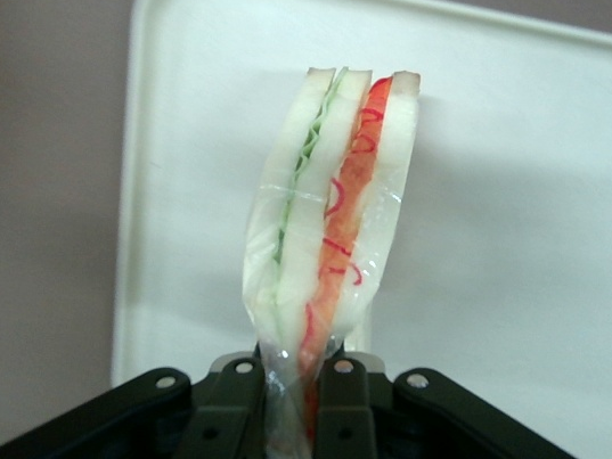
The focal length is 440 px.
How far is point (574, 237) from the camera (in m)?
0.228
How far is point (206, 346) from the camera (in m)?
0.261
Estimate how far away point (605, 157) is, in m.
0.218
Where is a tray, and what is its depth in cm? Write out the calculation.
Pixel: (544, 279)
Edges: (394, 373), (452, 3)
Span in pixels = √((452 − 394)² + (373 − 3)²) = 375 px
True span ≈ 20.0 cm
Distance from the camera = focal length × true span / span in pixels = 440 × 20.0 / 375 = 23.5 cm
